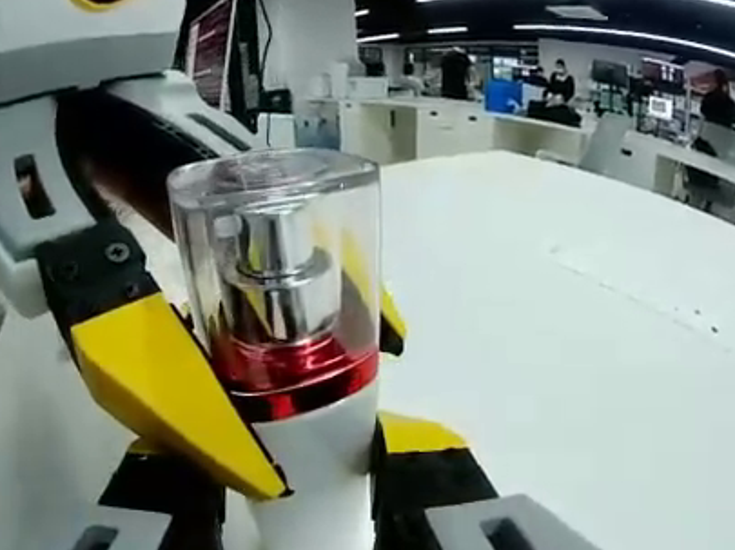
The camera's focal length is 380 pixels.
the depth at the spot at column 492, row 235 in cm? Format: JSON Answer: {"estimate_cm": 48.4}
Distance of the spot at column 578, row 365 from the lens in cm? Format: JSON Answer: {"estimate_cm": 25.8}
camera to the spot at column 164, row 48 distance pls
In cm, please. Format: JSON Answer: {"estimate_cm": 10.6}
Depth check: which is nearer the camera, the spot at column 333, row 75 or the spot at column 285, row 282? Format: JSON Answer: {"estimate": "spot at column 285, row 282"}
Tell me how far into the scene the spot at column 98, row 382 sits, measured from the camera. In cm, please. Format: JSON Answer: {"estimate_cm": 6.2}
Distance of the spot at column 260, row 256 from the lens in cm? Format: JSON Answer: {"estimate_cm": 6.7}
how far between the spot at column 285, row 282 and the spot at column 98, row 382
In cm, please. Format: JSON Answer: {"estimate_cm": 4.5}
